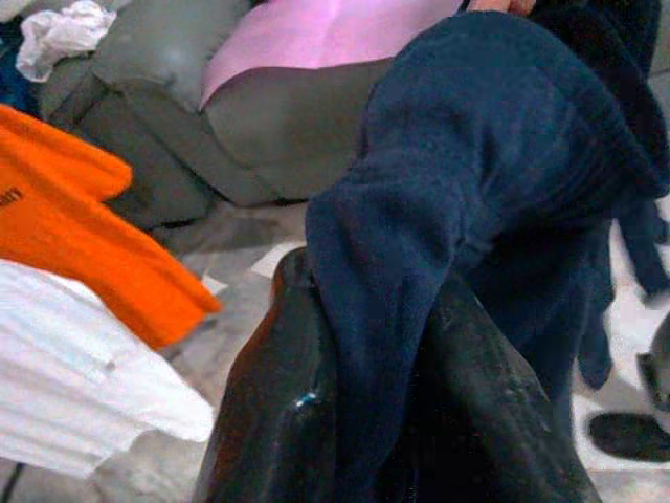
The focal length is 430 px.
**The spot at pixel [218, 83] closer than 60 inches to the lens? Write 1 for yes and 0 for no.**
1

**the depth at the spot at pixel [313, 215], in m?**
approx. 0.075 meters

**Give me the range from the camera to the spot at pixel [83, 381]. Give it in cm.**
approx. 72.3 centimeters

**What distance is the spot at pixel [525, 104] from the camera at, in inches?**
approx. 3.9 inches

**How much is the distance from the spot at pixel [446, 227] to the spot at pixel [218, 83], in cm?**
approx. 90.1 centimeters

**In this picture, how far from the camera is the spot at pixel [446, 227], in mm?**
approx. 67 millimeters

